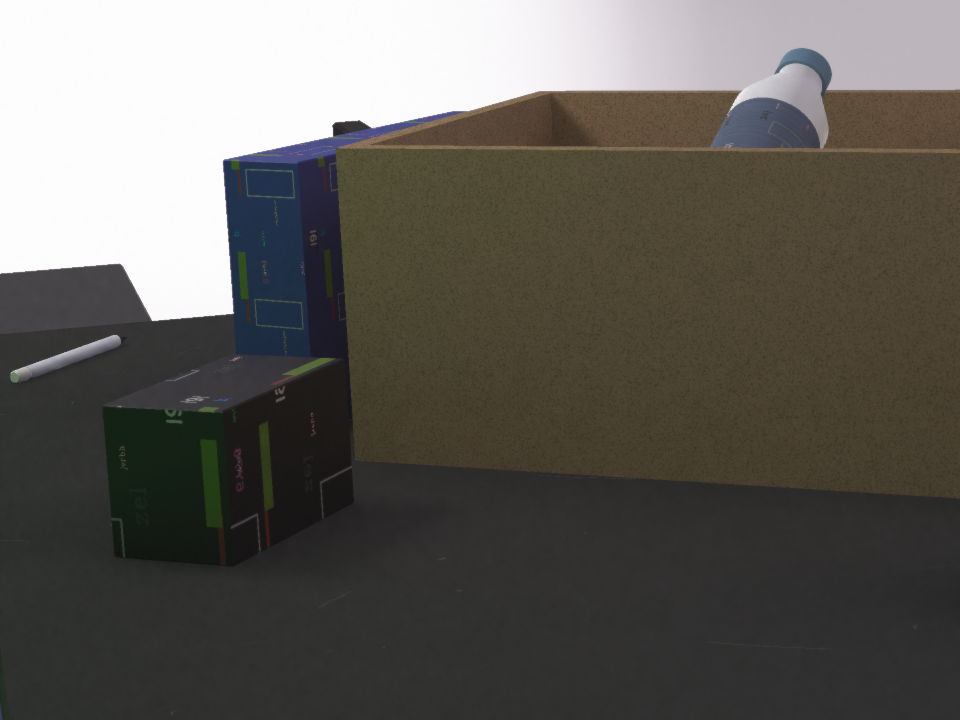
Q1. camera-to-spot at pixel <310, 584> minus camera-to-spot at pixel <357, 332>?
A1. -0.7 feet.

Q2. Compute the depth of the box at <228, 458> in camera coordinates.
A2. 4.3 feet.

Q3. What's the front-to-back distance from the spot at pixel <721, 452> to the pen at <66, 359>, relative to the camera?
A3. 1.3 feet.

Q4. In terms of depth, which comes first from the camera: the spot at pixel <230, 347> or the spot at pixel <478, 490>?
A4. The spot at pixel <478, 490>.

